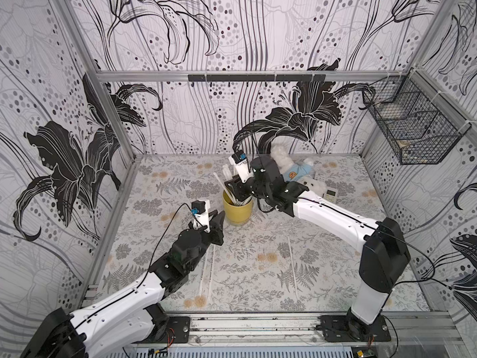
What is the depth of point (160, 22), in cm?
81.3
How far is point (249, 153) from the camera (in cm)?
127.5
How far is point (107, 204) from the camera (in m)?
1.07
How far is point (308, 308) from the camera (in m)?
0.80
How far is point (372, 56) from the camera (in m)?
0.91
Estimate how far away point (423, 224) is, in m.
0.89
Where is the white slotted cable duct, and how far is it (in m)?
(308, 355), 0.712 m
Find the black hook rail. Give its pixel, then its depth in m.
(190, 77), 0.925 m
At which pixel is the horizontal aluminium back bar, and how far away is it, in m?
(252, 75), 0.963 m
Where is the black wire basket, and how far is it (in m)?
(416, 119), 0.911 m
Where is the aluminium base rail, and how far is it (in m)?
(203, 329), 0.765 m
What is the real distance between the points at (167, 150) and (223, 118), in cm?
35.0
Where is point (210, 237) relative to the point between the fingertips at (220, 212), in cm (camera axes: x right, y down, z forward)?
-2.4, 5.7, -9.4
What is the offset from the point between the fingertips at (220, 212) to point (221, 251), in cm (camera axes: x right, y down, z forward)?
-0.4, 16.6, 13.2
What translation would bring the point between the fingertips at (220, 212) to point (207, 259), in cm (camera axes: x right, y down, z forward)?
-5.5, 19.0, 11.0
